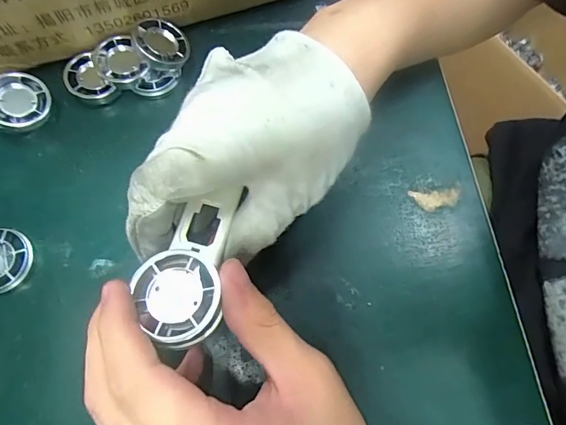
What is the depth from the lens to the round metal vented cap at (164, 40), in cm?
28.7
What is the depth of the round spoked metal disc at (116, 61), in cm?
28.5
